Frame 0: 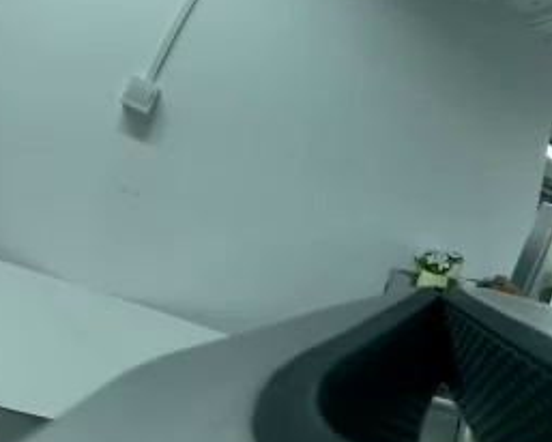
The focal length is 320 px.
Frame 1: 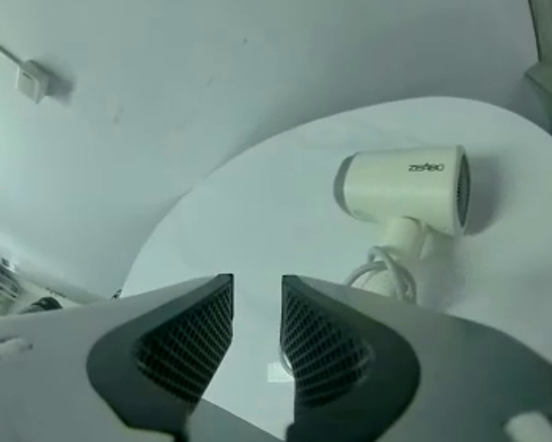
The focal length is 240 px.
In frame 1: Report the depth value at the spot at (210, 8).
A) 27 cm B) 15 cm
A)
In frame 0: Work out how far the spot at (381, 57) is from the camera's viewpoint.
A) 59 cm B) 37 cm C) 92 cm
C)
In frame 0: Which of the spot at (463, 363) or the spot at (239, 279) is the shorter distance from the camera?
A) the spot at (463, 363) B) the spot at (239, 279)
A)
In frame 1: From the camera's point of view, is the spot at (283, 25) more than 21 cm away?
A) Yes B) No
A)
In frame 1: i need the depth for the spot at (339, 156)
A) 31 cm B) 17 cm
A)
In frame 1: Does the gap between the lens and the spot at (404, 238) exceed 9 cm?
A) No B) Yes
B)
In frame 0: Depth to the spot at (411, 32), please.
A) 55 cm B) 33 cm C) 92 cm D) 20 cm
C)
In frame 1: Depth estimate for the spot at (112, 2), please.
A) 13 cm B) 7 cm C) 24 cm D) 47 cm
C)
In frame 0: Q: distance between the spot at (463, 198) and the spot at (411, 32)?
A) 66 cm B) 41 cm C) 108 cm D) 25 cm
A)
